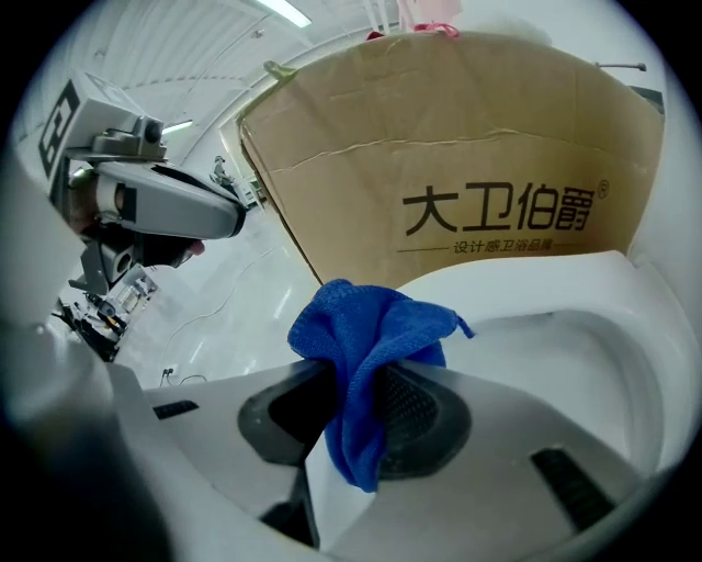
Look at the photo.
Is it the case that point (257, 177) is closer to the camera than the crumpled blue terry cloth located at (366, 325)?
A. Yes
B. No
B.
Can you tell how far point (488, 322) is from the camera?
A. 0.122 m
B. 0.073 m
A.
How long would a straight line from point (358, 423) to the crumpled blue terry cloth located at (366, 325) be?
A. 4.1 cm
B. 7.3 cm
B.
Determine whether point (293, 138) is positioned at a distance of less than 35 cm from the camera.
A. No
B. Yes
B.
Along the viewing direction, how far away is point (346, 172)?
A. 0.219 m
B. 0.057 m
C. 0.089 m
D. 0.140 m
A.
